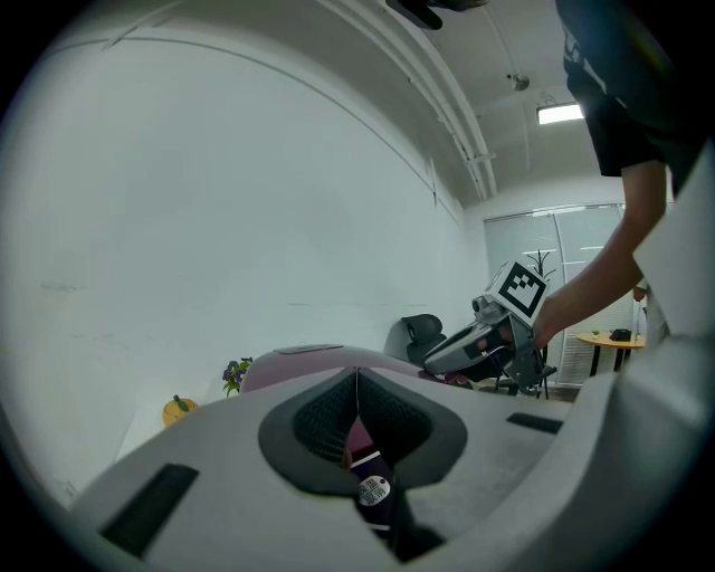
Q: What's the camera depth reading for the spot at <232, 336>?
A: 40.1 cm
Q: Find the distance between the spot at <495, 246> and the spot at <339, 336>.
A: 276.7 cm
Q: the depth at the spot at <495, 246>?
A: 212.0 cm
